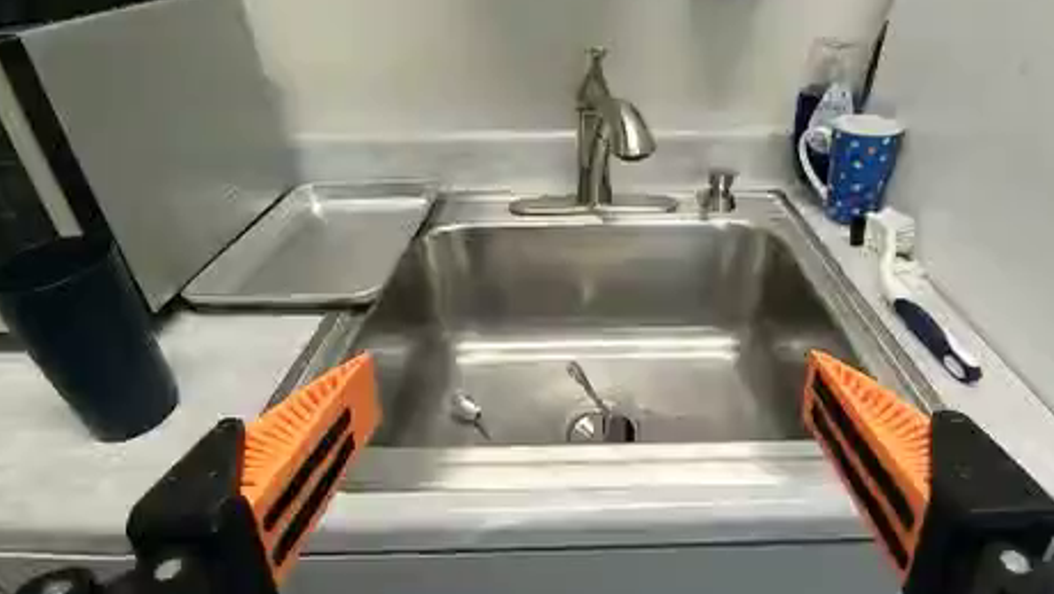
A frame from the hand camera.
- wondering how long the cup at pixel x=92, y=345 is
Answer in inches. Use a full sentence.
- Physically, the cup at pixel x=92, y=345 is about 7.3 in in length.
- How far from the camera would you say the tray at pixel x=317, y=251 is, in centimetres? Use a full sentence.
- From the viewpoint of this photo, the tray at pixel x=317, y=251 is 75.7 cm away.
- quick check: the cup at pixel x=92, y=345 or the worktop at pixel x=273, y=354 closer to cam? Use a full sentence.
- Depth-wise, of the cup at pixel x=92, y=345 and the worktop at pixel x=273, y=354, the nearer is the cup.
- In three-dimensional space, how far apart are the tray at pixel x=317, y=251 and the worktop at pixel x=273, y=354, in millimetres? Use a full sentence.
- A straight line from the tray at pixel x=317, y=251 to the worktop at pixel x=273, y=354 would be 210 mm long.
